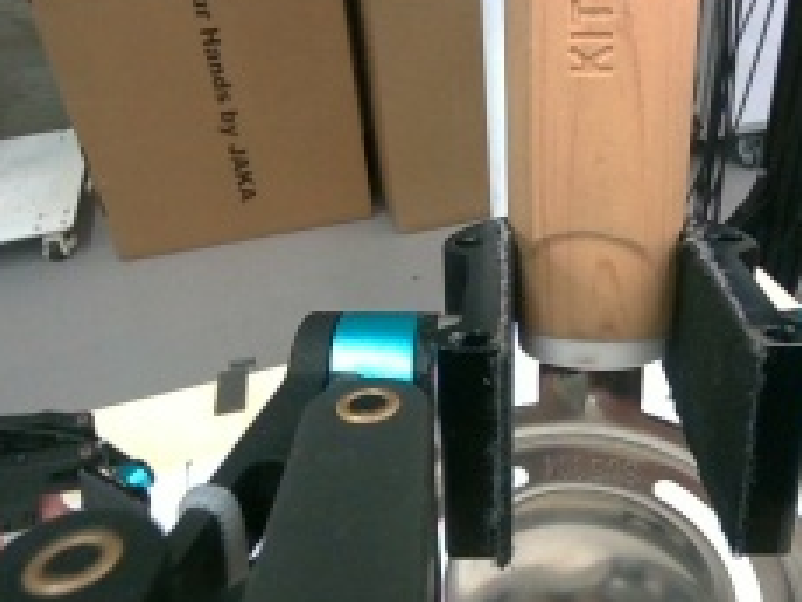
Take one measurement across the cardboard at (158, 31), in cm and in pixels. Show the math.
Physical size ≈ 61.8 cm
Edges: (45, 48), (340, 6)
Apparent size = √((340 - 45)² + (48 - 6)²) = 298 px
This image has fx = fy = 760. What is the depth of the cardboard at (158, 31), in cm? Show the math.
Distance = focal length · physical size / apparent size = 760 · 61.8 / 298 = 157.6 cm
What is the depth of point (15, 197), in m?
2.023
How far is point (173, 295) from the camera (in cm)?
177.1
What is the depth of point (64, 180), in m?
2.091
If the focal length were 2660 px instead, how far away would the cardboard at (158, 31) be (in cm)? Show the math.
Distance = focal length · physical size / apparent size = 2660 · 61.8 / 298 = 551.6 cm
